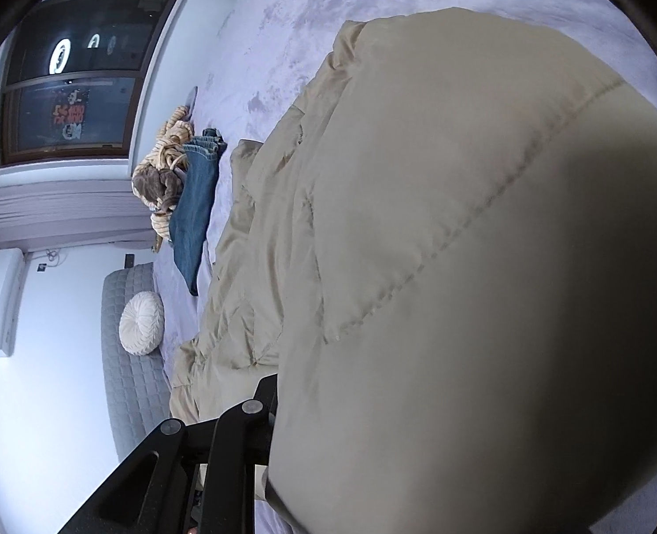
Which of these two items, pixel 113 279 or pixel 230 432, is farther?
pixel 113 279

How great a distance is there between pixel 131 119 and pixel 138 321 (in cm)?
144.6

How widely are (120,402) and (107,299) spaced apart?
73.0 centimetres

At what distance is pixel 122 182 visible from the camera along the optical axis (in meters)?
1.536

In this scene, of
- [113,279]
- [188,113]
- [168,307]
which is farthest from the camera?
[113,279]

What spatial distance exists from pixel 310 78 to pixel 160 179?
0.740 m

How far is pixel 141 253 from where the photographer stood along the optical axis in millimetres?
2021

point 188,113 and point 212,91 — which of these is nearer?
point 212,91

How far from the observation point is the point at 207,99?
77.1 cm

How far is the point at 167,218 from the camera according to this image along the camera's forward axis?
779 mm

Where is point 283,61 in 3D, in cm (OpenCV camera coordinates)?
(-6.3, -30.3, 30.7)

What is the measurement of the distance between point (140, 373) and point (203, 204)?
118.7cm

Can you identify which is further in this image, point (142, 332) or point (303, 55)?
point (142, 332)

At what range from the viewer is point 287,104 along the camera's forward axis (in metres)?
0.295

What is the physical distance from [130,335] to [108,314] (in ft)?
1.197

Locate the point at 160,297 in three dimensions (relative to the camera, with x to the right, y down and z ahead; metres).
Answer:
(-0.964, 0.158, 1.324)

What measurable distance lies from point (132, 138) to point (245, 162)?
1928 millimetres

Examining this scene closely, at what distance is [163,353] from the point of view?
1230mm

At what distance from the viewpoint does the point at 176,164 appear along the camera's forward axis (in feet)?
2.653

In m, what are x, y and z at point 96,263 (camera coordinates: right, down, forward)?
(-1.967, -0.081, 1.669)

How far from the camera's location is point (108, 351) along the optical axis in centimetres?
116.6

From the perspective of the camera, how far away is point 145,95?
1219mm

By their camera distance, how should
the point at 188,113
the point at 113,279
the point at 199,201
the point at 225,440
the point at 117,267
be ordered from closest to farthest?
the point at 225,440
the point at 199,201
the point at 188,113
the point at 113,279
the point at 117,267
